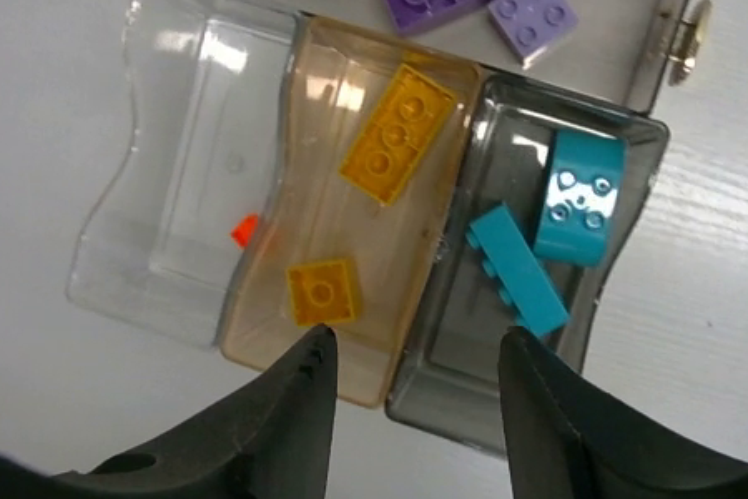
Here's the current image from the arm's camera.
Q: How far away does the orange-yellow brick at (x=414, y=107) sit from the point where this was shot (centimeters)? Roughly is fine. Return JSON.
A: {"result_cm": 33}
